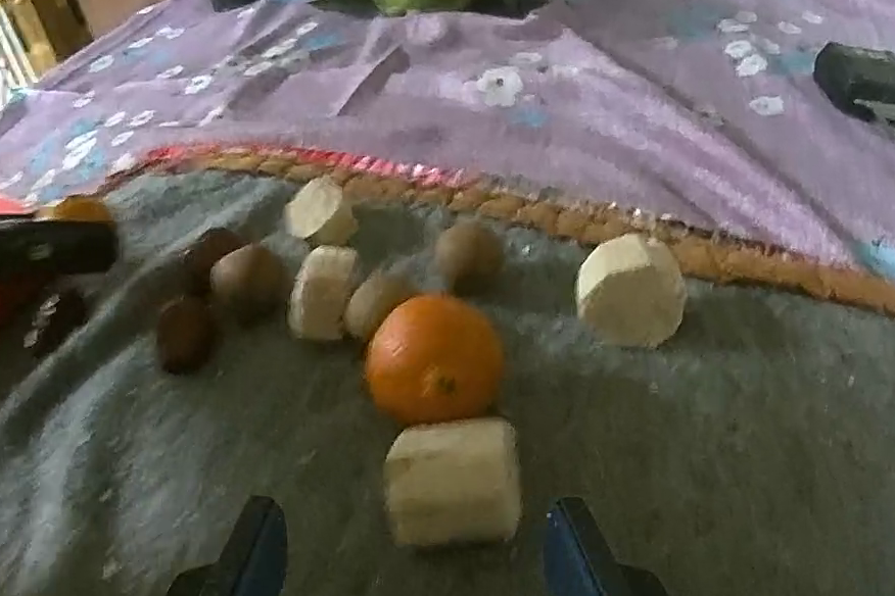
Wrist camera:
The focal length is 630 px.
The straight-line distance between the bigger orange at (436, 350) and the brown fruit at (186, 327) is 0.092 metres.
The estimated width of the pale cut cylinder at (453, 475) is 0.029 metres.
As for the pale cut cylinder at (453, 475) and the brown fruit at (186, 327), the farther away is the brown fruit.
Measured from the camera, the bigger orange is 0.148 metres away.
